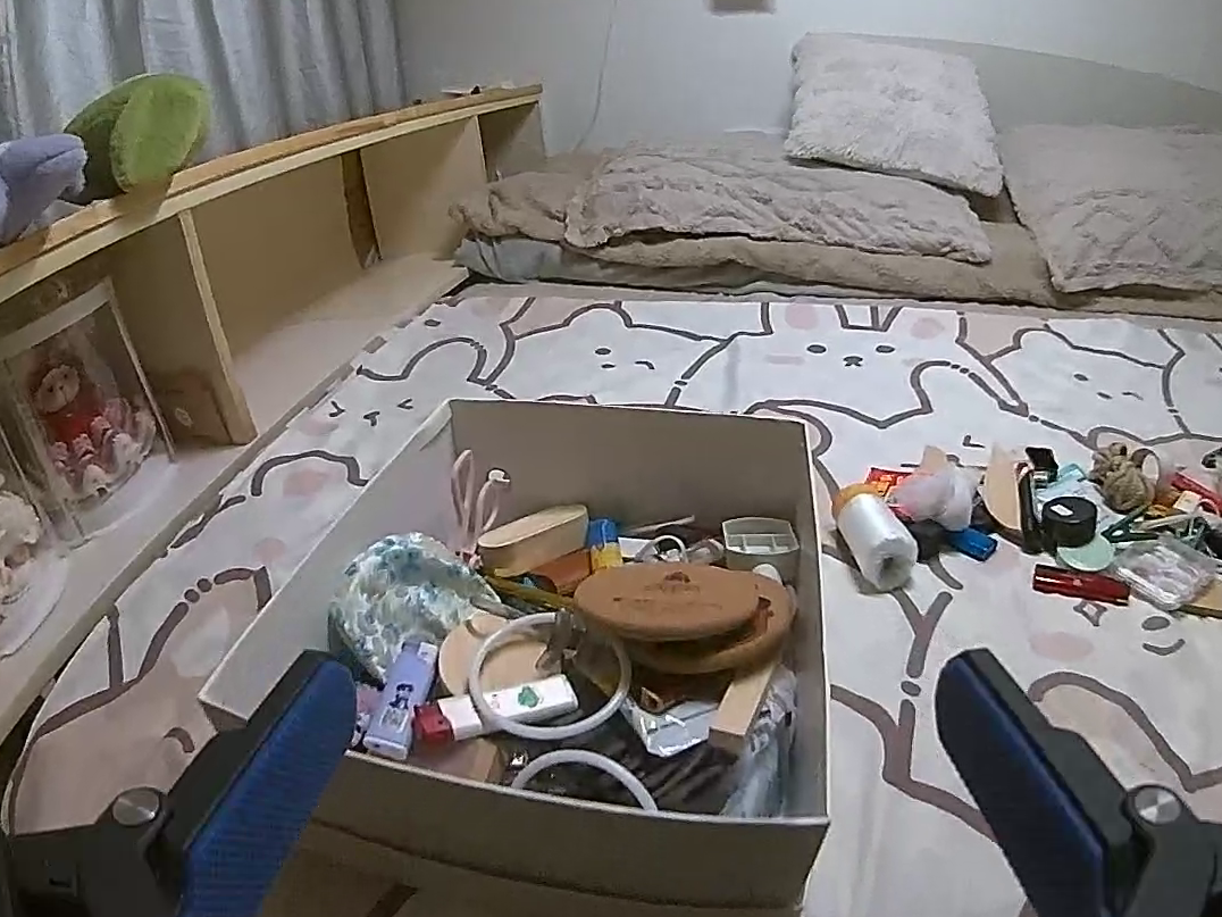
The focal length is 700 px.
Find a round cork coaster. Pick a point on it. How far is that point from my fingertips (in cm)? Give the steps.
Where the fingertips would meet: pixel (638, 640), depth ≈ 13.1 cm
Round cork coaster: pixel (661, 603), depth ≈ 35.1 cm
Ahead = object depth - fingertip depth = 35.1 - 13.1 = 22.0 cm
Right of the fingertips ≈ 1.1 cm
Down from the fingertips ≈ 3.9 cm
Straight-line distance = √(ahead² + right² + down²) = √(22.0² + 1.1² + 3.9²) = 22.4 cm
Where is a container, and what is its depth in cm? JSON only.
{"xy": [68, 389], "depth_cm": 51.6}
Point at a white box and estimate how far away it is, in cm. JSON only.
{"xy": [522, 850], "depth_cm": 24.0}
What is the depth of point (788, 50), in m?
1.222
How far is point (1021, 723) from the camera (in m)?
0.082
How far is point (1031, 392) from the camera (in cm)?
71.1
